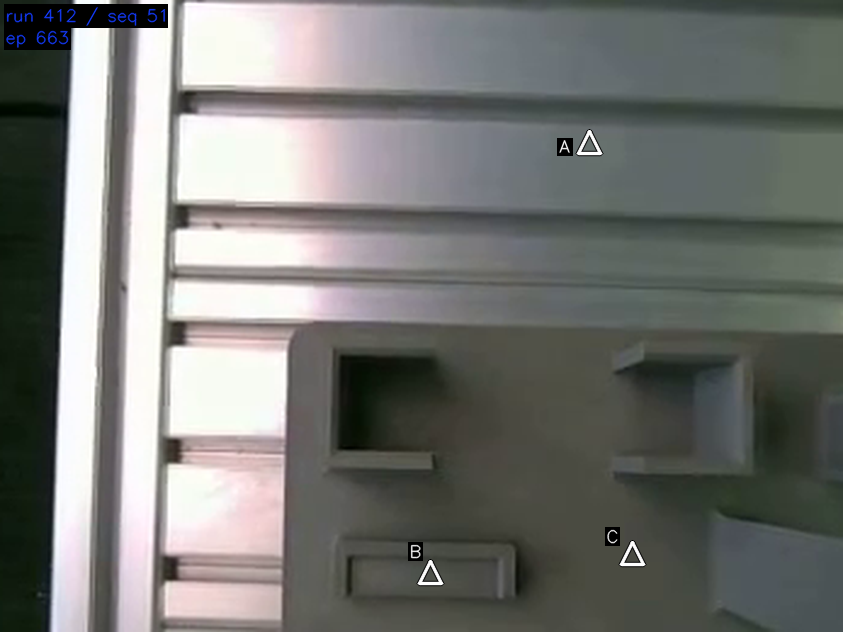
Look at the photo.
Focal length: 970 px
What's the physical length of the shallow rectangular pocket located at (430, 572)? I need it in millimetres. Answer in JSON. {"value_mm": 57}
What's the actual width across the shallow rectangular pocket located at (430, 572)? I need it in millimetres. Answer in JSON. {"value_mm": 19}
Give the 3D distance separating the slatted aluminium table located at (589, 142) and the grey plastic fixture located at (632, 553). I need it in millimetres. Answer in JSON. {"value_mm": 140}
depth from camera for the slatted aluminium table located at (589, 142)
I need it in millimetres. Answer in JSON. {"value_mm": 330}
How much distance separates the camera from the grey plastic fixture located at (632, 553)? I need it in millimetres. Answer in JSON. {"value_mm": 319}
